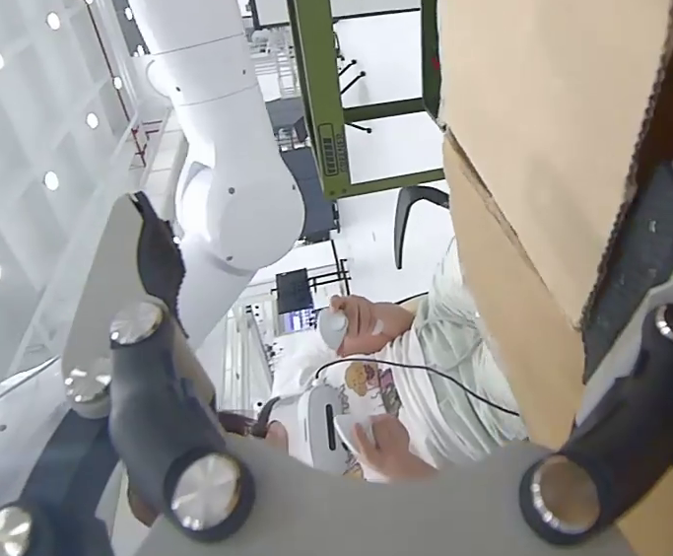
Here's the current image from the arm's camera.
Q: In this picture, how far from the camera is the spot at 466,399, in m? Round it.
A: The depth is 0.77 metres.
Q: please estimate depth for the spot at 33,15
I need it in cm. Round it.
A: The depth is 582 centimetres.
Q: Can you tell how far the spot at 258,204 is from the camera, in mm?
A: 442 millimetres.
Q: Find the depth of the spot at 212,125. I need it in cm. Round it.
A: Maybe 40 centimetres.
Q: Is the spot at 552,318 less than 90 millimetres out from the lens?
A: No
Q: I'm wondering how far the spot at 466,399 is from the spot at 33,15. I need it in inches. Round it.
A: Straight line: 292 inches.
